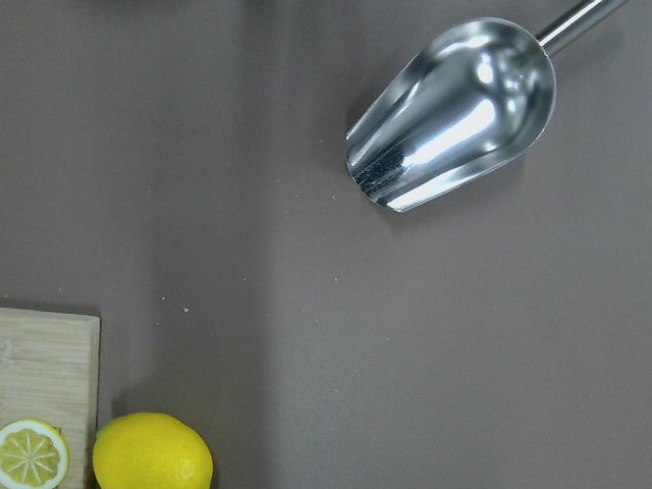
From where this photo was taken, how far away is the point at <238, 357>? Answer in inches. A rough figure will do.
14
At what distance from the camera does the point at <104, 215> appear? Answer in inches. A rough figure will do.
14
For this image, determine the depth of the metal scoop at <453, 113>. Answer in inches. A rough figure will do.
13
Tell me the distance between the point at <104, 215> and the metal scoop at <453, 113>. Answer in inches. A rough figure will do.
11
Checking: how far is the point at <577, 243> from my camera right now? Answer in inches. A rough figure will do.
14
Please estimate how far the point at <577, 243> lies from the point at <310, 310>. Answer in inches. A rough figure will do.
8
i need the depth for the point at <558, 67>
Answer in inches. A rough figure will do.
14
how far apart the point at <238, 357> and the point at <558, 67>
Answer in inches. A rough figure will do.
13
